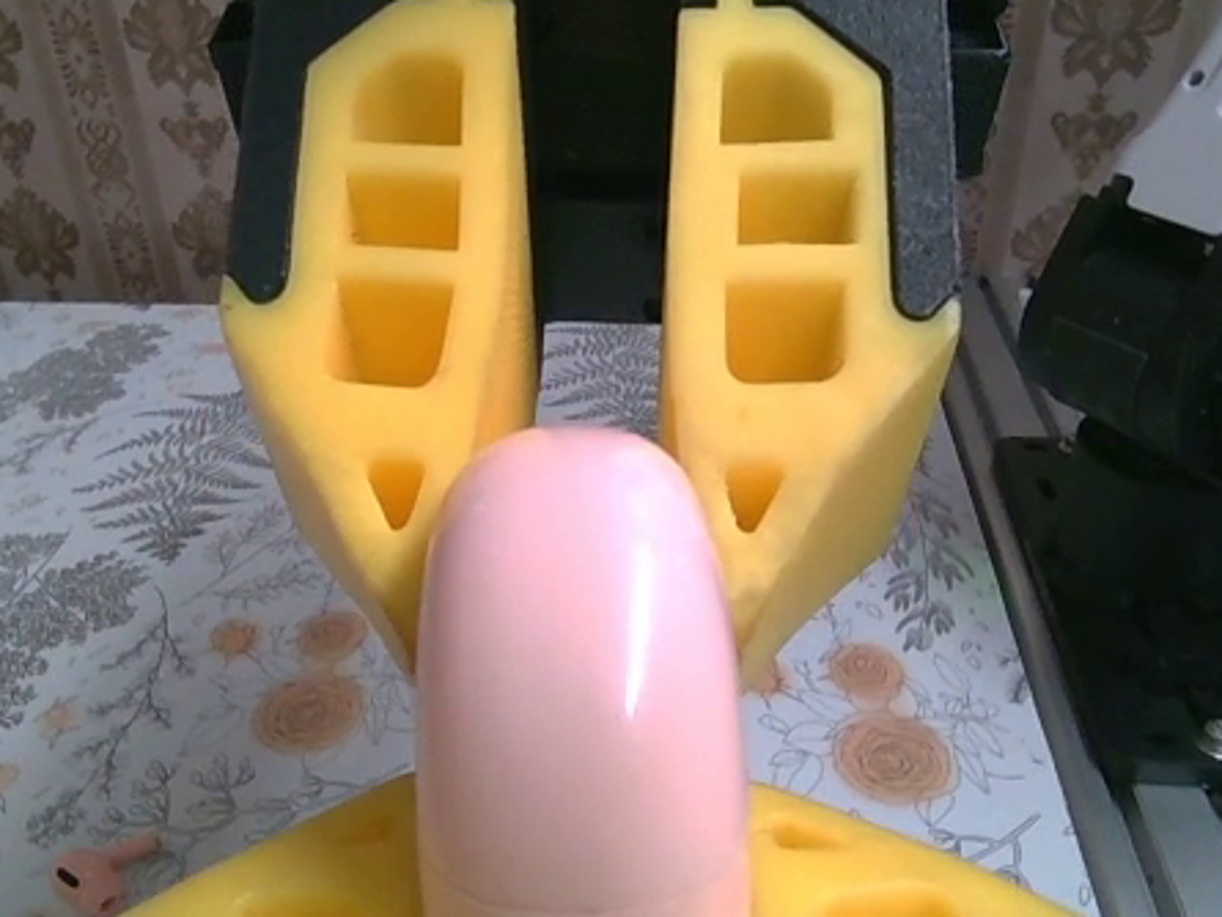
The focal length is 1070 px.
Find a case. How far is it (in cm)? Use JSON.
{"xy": [589, 723], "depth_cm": 5.8}
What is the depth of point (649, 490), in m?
0.069
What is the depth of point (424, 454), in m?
0.089
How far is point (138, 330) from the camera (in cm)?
67.2
